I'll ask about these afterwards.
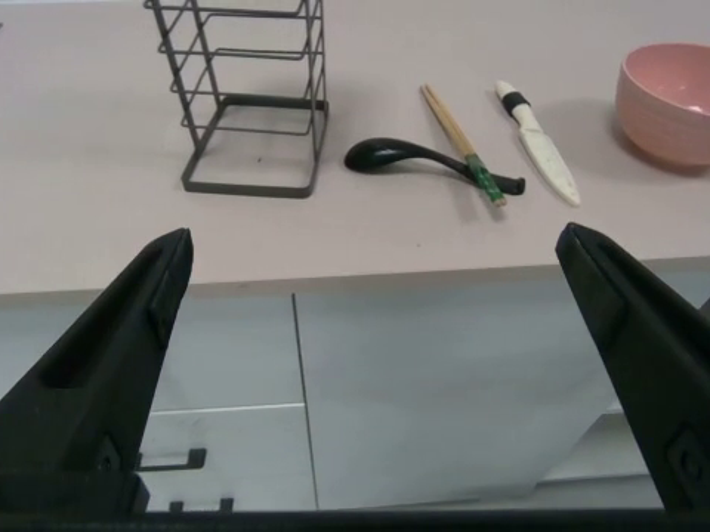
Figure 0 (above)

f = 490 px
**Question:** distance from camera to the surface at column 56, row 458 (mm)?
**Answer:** 65

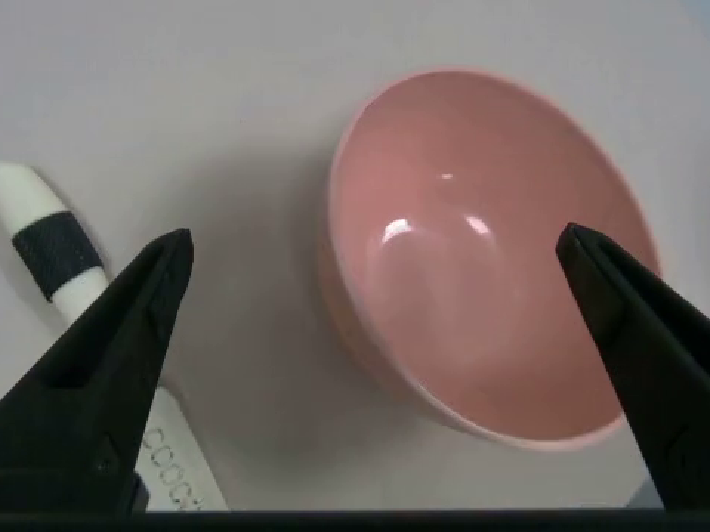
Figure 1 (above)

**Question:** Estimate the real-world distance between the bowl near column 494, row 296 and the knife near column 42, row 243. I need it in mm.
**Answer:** 197

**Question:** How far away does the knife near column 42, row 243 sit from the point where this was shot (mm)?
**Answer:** 178

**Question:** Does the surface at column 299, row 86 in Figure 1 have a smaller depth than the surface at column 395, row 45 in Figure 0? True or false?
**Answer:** True.

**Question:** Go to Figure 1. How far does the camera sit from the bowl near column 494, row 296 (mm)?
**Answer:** 239

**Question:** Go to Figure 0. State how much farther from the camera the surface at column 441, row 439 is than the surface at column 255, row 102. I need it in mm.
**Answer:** 115

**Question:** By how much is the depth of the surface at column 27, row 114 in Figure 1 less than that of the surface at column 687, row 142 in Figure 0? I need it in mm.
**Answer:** 198

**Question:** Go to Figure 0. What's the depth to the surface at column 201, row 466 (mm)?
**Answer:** 601

